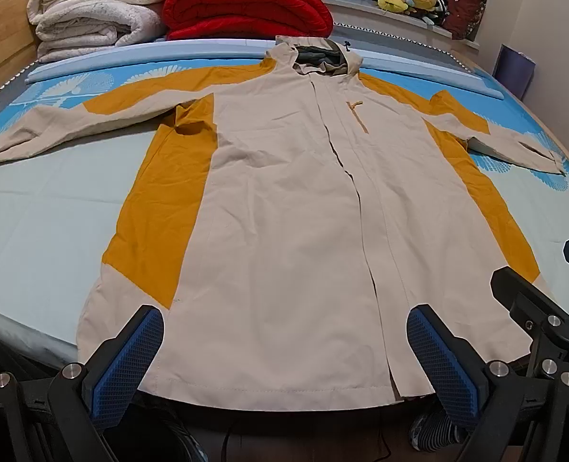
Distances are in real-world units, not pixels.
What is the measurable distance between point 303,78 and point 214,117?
28.1 centimetres

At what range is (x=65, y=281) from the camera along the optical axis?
0.270 metres

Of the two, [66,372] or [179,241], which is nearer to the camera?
[66,372]

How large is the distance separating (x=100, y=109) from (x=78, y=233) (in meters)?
0.330

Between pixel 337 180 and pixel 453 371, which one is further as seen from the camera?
pixel 337 180

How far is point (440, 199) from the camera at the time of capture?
0.406 metres

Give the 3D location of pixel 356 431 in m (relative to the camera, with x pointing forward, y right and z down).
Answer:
(0.565, 0.171, 0.478)

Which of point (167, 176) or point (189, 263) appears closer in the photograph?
point (189, 263)

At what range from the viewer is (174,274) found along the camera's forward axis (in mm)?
291

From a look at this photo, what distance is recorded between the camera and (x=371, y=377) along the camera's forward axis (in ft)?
0.795

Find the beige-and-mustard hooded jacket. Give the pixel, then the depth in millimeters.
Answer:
(287,204), 364 millimeters

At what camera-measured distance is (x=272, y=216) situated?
13.80 inches

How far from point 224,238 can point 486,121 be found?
0.814 metres

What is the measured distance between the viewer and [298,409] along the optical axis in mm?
221

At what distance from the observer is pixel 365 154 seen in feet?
1.494

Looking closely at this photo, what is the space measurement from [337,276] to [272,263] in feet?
0.236

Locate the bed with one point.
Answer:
(25, 232)

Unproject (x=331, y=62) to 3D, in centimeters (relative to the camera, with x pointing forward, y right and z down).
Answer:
(67.1, 12.2, -44.0)

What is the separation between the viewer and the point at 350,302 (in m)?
0.291
